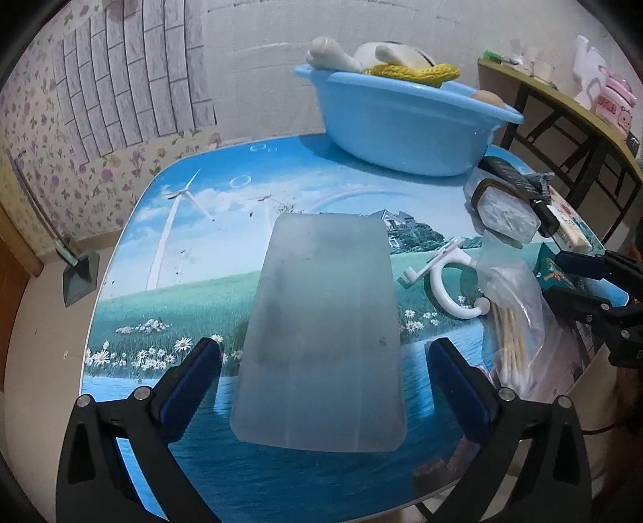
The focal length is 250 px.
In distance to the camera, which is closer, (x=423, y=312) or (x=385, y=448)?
(x=385, y=448)

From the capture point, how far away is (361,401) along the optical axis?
7.4 cm

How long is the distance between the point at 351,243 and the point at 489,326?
0.316 feet

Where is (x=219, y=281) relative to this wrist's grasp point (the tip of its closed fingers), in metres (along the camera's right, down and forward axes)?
(-0.063, -0.027, 0.010)

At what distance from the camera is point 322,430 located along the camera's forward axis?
0.224ft

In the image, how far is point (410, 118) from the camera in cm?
15.8

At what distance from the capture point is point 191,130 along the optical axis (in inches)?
24.93

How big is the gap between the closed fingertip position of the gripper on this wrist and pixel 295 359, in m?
0.049

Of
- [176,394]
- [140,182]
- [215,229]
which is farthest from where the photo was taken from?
[140,182]

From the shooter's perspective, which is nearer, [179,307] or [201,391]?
[201,391]

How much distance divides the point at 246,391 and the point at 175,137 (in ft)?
2.887

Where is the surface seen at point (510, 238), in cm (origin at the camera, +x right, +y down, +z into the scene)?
(15.9, -2.6, 16.5)

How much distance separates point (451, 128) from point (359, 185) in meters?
0.096

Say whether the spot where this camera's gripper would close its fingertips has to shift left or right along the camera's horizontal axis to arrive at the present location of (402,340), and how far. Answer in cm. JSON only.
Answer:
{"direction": "right", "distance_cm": 4.0}

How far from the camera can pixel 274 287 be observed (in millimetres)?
100

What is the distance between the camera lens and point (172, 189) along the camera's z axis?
8.45 inches

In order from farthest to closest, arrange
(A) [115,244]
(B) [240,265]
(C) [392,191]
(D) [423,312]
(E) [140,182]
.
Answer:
(A) [115,244]
(E) [140,182]
(C) [392,191]
(B) [240,265]
(D) [423,312]

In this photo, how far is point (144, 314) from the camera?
12.4cm

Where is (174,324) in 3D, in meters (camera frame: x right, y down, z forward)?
(-0.086, 0.032, 0.121)

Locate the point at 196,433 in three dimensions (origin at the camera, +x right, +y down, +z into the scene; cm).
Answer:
(-5.9, 7.6, 8.5)

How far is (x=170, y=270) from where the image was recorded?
0.146 metres

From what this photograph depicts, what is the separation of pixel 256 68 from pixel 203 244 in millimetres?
678

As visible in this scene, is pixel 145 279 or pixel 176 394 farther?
pixel 145 279

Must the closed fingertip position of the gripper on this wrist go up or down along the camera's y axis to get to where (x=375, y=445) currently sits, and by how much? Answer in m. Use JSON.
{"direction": "down", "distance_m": 0.023}

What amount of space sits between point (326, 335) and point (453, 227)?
144 millimetres

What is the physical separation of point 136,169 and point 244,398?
1.006 m

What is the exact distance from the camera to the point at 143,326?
11.9 cm
